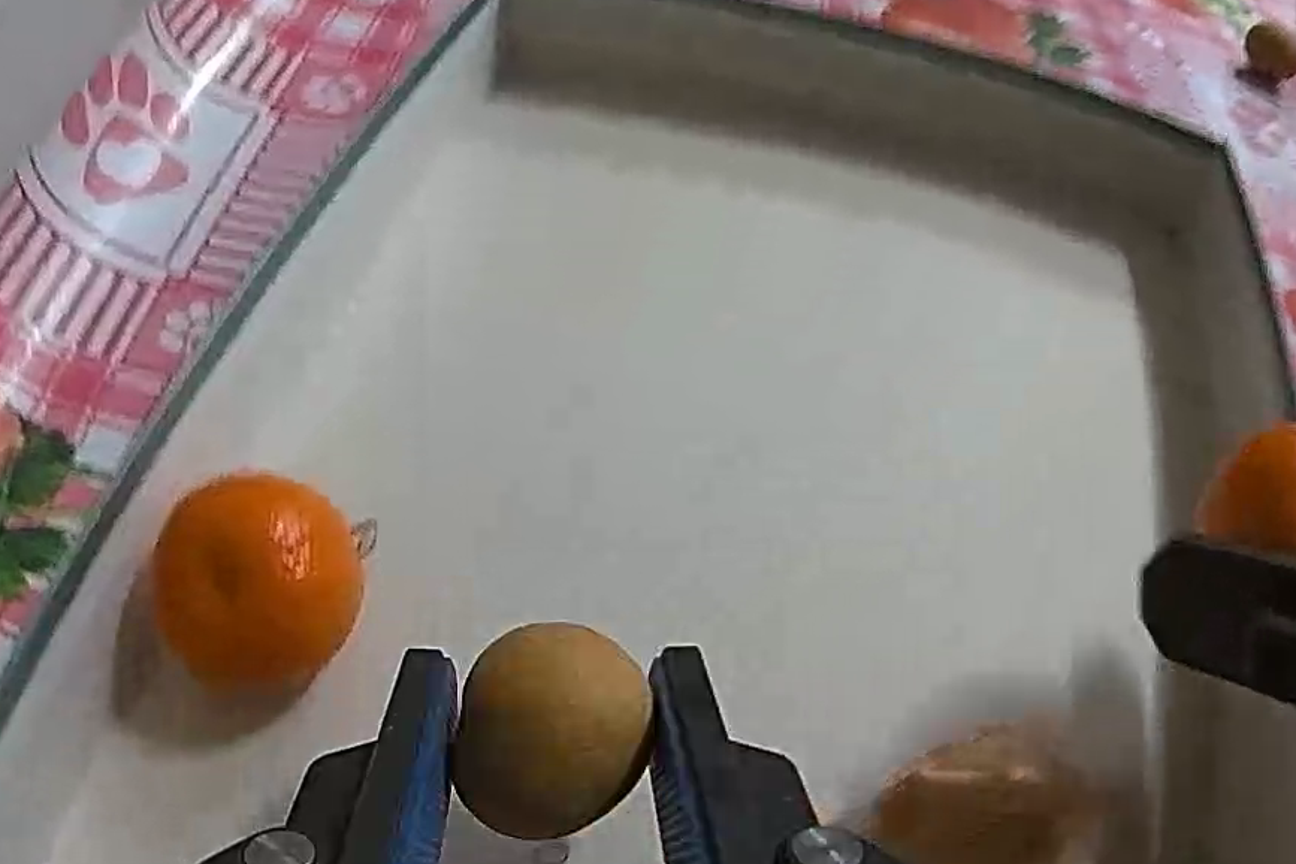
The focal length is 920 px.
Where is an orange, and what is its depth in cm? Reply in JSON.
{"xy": [257, 580], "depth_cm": 13.1}
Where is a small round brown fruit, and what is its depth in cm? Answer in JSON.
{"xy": [556, 728], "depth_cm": 10.1}
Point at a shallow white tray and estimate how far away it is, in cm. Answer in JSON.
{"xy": [839, 72], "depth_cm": 21.5}
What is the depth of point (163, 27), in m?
0.221
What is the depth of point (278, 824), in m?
0.137
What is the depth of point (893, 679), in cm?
14.8
